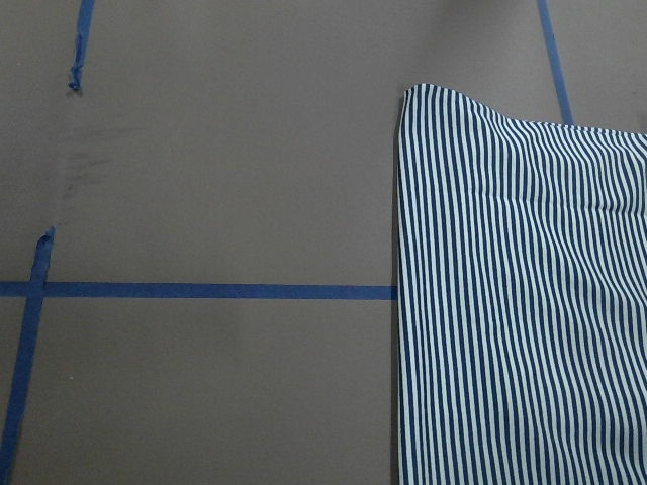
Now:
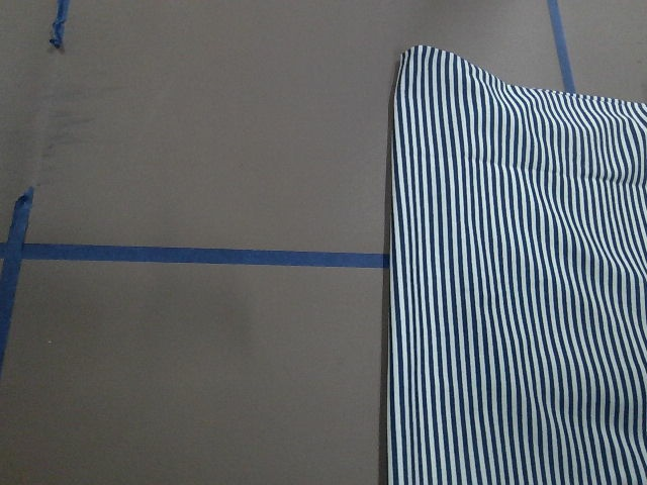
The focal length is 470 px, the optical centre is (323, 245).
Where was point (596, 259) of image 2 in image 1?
[598, 287]
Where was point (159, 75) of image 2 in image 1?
[173, 116]
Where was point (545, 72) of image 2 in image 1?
[543, 105]
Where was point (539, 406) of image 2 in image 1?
[546, 435]
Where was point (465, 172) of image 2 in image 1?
[469, 205]
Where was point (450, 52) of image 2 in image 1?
[452, 89]
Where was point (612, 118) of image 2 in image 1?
[609, 149]
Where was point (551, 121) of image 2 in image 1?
[551, 154]
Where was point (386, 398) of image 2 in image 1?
[397, 429]
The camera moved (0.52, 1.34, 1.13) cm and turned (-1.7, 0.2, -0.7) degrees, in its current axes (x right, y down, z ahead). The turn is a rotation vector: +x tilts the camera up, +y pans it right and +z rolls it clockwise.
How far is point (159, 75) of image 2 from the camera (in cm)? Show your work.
Same point in image 1: (173, 116)
Lens distortion: small
Corrected for the turn = (173, 116) rotated by (1.7, -0.2, 0.7) degrees = (172, 99)
Parallax in y = 99 - 75 = 24 px
Pixels from centre = 99 - 245 = -146 px
Depth = (focal length * move down - pixels from centre * move ahead) / parallax = (470 * 1.34 - (-146) * 1.13) / 24 = (629.8 - (-164.98)) / 24 = 794.78 / 24 = 33.1 cm
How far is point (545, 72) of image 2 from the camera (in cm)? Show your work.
Same point in image 1: (543, 105)
Lens distortion: small
Corrected for the turn = (543, 105) rotated by (1.7, -0.2, 0.7) degrees = (545, 93)
Parallax in y = 93 - 72 = 21 px
Pixels from centre = 93 - 245 = -152 px
Depth = (focal length * move down - pixels from centre * move ahead) / parallax = (470 * 1.34 - (-152) * 1.13) / 21 = (629.8 - (-171.76)) / 21 = 801.56 / 21 = 38.2 cm
